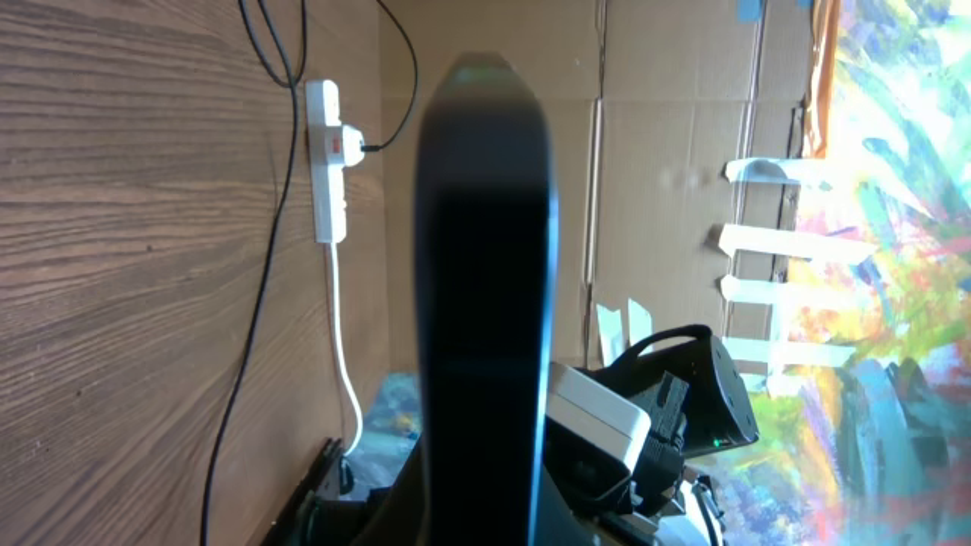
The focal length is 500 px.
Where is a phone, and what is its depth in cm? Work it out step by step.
Position in the image: (486, 288)
Edge pixels: (416, 299), (551, 299)
Size in pixels = 551 - 416 = 135 px
Real size ≈ 1.4 cm
Distance = focal length · real size / size in pixels = 500 · 1.4 / 135 = 5.2 cm
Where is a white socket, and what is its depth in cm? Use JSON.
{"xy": [323, 167], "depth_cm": 62.2}
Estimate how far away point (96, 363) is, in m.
0.293
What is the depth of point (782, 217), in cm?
103.5
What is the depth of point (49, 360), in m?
0.262
